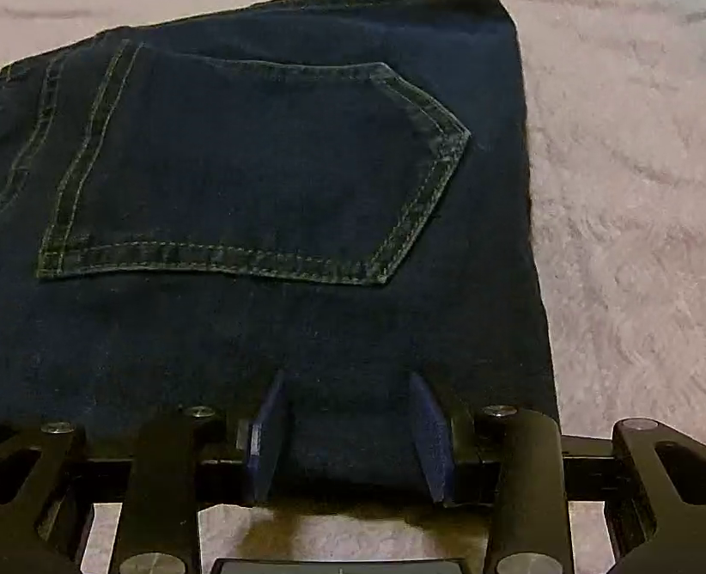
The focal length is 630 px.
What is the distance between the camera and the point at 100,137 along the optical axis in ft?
0.694

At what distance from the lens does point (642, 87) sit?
28.6 centimetres

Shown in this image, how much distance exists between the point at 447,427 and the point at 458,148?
14.0 centimetres

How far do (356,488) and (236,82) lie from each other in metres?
0.156

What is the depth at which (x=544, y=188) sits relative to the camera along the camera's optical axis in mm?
240

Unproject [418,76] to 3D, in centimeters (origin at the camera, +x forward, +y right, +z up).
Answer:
(24.6, 2.7, 8.3)

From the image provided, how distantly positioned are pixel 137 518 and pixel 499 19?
0.905 feet

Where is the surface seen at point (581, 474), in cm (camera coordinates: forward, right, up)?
(8.7, 3.3, -2.8)

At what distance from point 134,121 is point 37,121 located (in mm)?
47

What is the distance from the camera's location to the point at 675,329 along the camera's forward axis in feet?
0.627

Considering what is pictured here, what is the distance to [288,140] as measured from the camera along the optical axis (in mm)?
217

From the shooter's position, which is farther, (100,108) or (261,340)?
(100,108)

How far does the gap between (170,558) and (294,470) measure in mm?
96

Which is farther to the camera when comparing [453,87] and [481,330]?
[453,87]

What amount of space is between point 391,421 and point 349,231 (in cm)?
6.2

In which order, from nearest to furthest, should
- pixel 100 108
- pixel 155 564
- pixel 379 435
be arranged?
1. pixel 155 564
2. pixel 379 435
3. pixel 100 108

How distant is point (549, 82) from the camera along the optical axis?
11.49 inches

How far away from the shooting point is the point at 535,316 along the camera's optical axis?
183 millimetres

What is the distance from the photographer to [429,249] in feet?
0.634

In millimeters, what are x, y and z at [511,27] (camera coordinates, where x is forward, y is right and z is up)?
(275, 75, 118)

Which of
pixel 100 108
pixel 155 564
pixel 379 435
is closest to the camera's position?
pixel 155 564

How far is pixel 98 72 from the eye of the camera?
23.0 centimetres

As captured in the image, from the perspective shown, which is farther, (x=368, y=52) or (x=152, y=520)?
(x=368, y=52)
